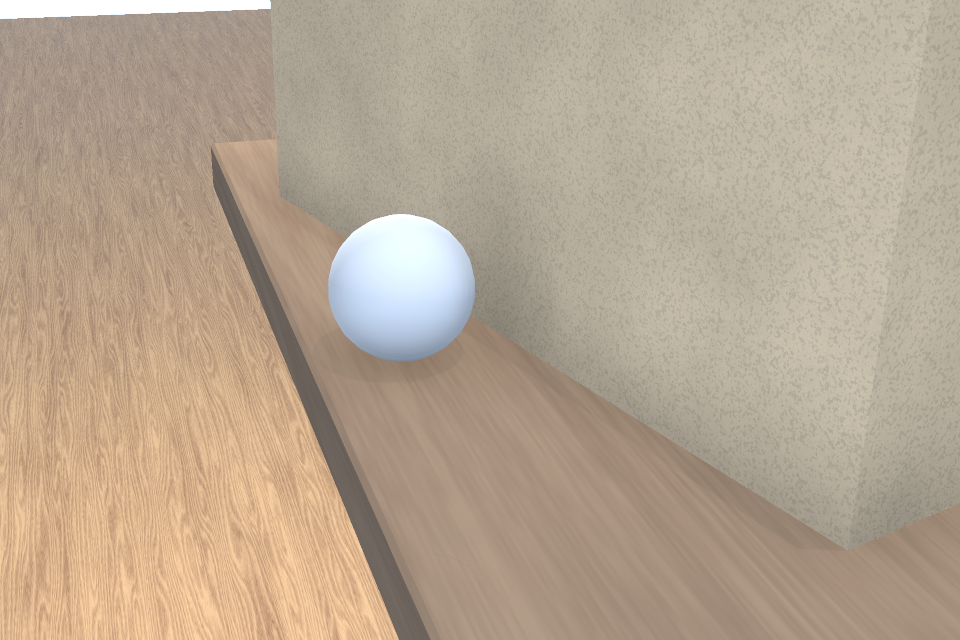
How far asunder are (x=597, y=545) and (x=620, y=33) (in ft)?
0.549

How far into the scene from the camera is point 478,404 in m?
0.470

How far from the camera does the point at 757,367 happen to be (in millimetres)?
403

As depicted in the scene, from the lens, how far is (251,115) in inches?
137.07

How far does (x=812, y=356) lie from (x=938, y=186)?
0.063 metres

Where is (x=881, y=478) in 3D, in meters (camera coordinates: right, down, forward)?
(0.119, 0.047, 0.383)

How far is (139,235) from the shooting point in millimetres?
2591

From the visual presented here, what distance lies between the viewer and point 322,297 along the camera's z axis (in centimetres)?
56.2

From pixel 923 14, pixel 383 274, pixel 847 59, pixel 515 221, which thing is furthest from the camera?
pixel 515 221

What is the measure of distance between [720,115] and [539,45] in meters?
0.096

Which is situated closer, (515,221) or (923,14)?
(923,14)

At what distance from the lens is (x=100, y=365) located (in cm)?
203.4

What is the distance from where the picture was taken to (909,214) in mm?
346

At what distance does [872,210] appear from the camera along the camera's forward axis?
35.1cm

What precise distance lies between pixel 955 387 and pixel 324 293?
0.915ft

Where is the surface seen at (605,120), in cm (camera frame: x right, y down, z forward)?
(4.3, -6.8, 44.2)

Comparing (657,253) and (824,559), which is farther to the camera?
(657,253)

